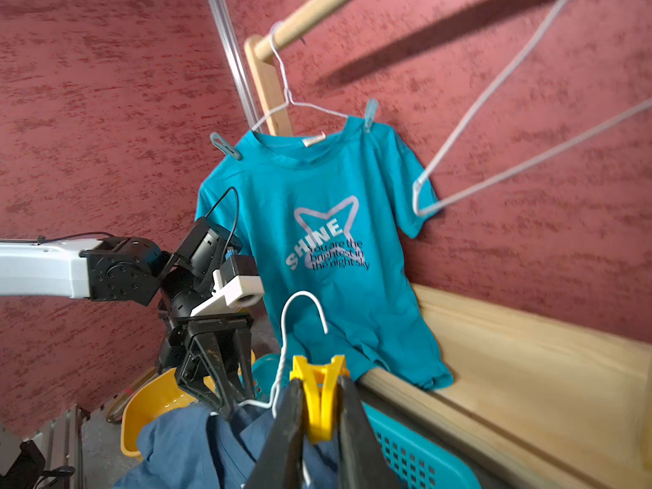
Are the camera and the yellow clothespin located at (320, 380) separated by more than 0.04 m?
Yes.

